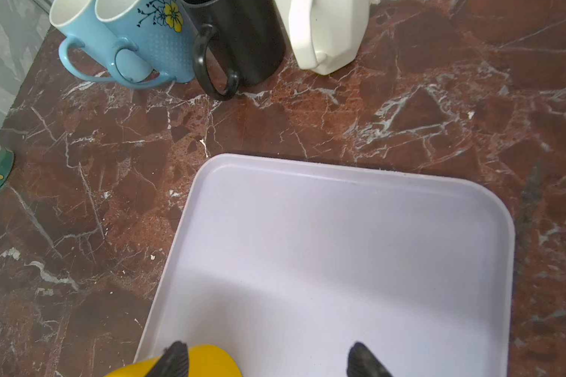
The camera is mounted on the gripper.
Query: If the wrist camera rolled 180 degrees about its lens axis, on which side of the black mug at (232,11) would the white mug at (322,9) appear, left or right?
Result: left
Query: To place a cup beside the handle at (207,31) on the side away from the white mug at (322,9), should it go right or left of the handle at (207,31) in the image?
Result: left
